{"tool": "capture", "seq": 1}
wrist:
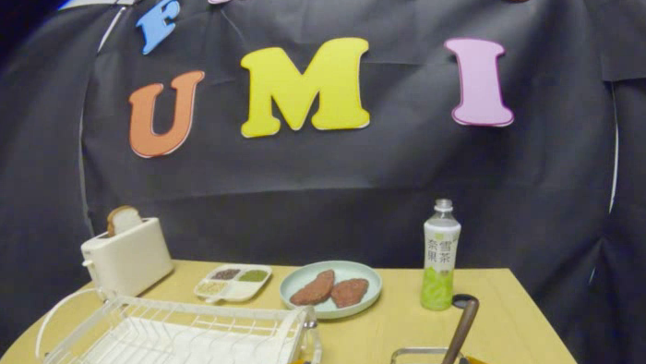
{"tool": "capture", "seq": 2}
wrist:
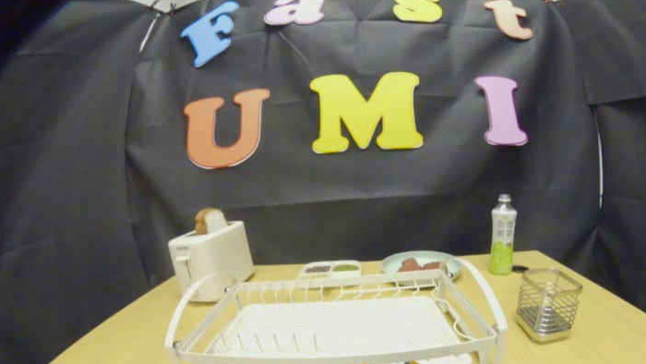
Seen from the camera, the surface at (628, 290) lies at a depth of 53 cm.
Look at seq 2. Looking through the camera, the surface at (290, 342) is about 37 cm away.
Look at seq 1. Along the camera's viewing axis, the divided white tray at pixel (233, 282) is 61 cm out.
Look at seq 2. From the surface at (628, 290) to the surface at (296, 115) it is 134 cm.
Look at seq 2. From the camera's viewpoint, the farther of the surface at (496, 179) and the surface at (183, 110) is the surface at (183, 110).
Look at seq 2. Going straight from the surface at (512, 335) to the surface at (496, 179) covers 68 cm.
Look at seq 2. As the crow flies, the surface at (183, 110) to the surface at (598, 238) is 168 cm.
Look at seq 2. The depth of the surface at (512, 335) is 31 cm.
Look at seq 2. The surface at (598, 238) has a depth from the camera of 76 cm.
